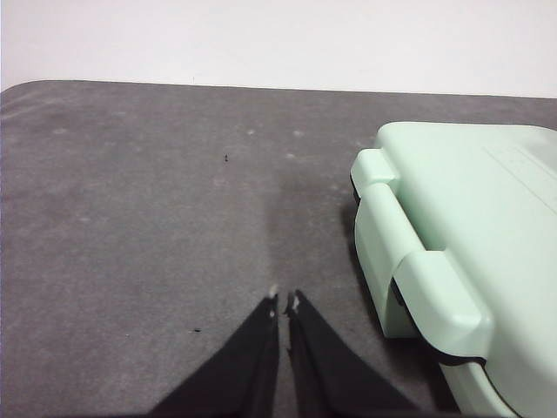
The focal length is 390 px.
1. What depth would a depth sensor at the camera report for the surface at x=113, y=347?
Approximately 23.7 centimeters.
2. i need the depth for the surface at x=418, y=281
That's 19.6 centimeters.
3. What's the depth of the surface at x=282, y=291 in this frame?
28.4 centimeters or so.
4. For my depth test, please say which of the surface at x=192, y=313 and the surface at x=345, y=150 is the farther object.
That would be the surface at x=345, y=150.
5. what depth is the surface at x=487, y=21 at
About 65.2 centimeters.
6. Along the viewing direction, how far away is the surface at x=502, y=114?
It's roughly 63.8 centimeters from the lens.
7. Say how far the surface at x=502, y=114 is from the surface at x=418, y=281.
That's roughly 55.8 centimeters.
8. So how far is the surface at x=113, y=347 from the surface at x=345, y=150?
Estimated: 34.7 centimeters.
